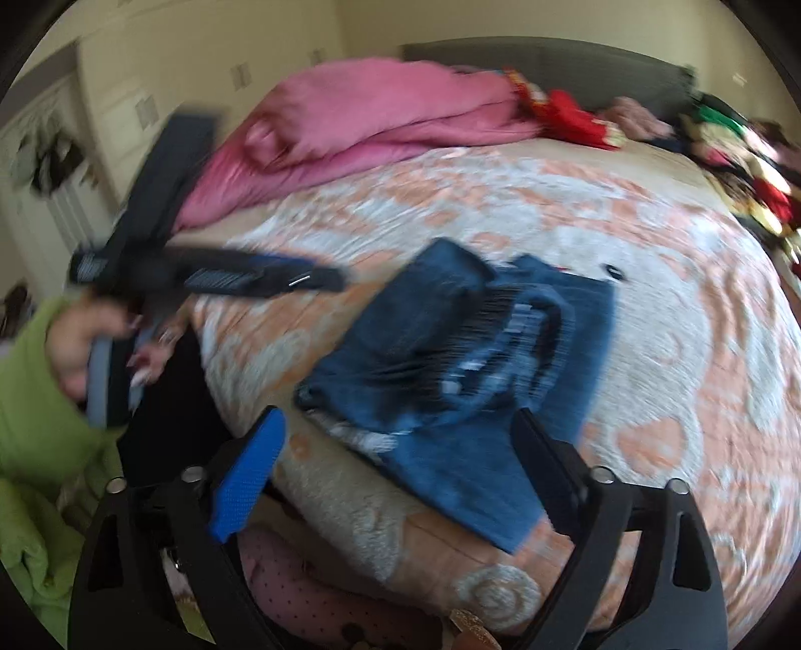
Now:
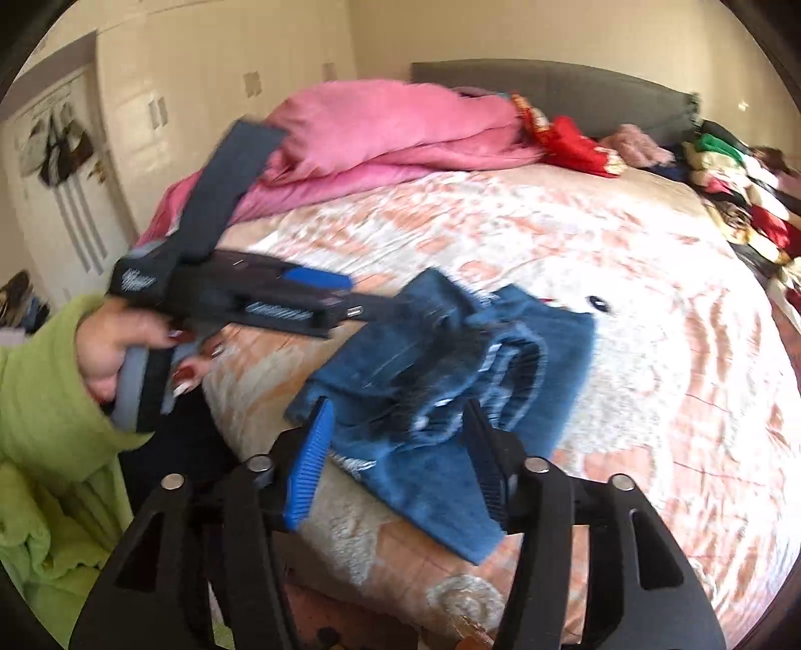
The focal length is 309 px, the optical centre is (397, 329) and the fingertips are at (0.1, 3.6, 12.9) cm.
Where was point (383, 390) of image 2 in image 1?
[401, 363]
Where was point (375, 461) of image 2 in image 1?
[396, 443]
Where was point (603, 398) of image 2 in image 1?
[628, 367]
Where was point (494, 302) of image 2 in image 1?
[510, 270]
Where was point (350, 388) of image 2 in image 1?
[363, 365]
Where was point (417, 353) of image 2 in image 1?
[435, 321]
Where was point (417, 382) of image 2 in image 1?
[438, 351]
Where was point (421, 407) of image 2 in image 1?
[446, 378]
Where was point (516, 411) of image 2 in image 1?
[545, 379]
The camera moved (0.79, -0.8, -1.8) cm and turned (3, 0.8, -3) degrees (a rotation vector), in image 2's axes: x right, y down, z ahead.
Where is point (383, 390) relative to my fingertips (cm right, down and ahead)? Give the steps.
Same point in image 1: (401, 363)
Lens distortion: small
With the camera's turn undone = (401, 363) rotated by (-3, -0.8, 3) degrees = (394, 380)
Parallax in x = 394 − 383 = 11 px
Pixels from centre = 394 − 397 = -3 px
Depth = (focal length × move right − pixels from centre × move ahead) / parallax = (309 × 0.79 − (-3) × (-1.8)) / 11 = (244.11 − 5.4) / 11 = 238.71 / 11 = 21.7 cm
Right of the camera = (x − centre x) × depth / focal length = (383 − 397) × 21.7 / 309 = -1.0 cm
Down from the camera = (y − centre y) × depth / focal length = (390 − 329) × 21.7 / 309 = 4.3 cm
Offset = (right, down, depth) − fingertips = (-1.0, 4.3, 21.7) − (0.1, 3.6, 12.9) = (-1.1, 0.7, 8.8) cm
Between the fingers? no
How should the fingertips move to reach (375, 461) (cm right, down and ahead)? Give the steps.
Same point in image 1: (396, 443)
Lens distortion: too large to triangulate
Depth ≈ 19.6 cm
Right of the camera ≈ -1.5 cm
Down from the camera ≈ 9.0 cm
Offset = (right, down, depth) − fingertips = (-1.5, 9.0, 19.6) − (0.1, 3.6, 12.9) = (-1.6, 5.4, 6.7) cm
Between the fingers? no
